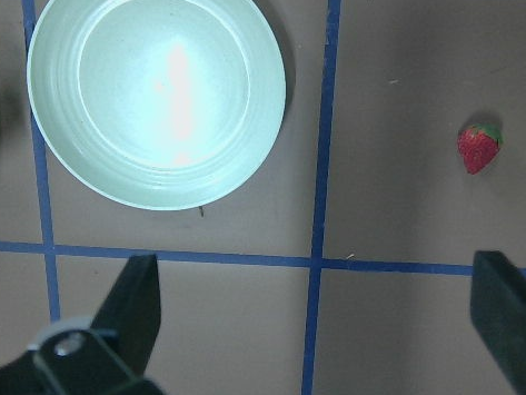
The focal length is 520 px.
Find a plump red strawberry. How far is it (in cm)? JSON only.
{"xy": [482, 139], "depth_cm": 39.4}
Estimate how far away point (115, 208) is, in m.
0.452
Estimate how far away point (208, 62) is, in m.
0.408
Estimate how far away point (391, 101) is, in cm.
41.6
